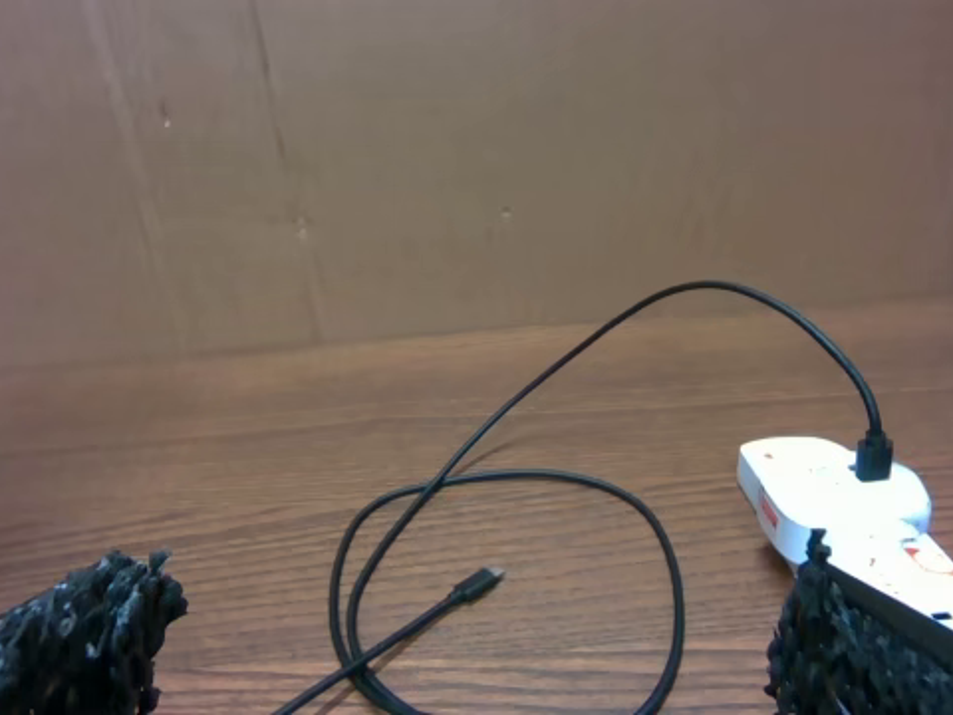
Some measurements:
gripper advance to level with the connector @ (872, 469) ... 17 centimeters
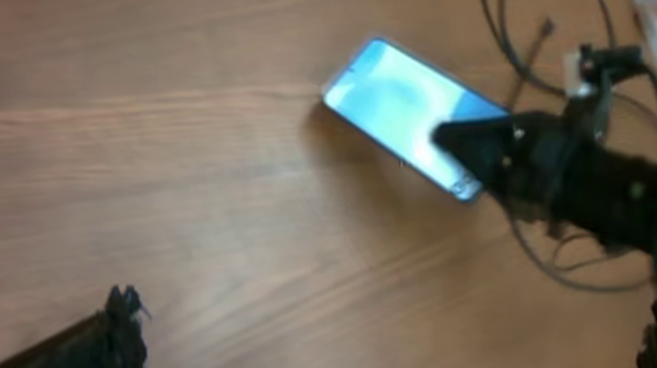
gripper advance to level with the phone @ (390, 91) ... 33 centimeters
